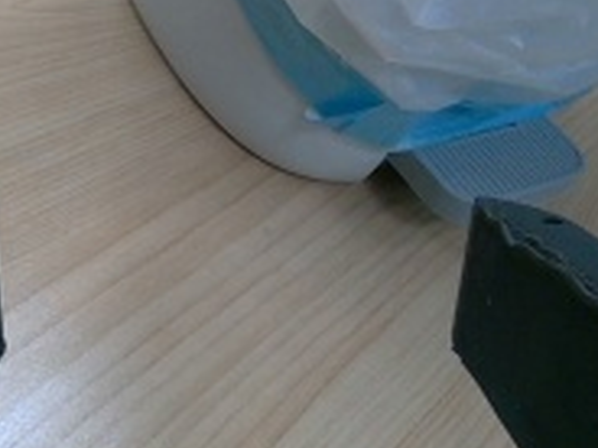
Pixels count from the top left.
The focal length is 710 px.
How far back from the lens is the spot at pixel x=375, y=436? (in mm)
205

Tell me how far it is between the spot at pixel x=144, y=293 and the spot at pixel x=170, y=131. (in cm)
6.9

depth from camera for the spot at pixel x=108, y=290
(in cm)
20.1

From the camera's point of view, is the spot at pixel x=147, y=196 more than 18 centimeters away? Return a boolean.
true

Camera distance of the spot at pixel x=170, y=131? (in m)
0.247

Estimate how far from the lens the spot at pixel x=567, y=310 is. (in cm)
8.9

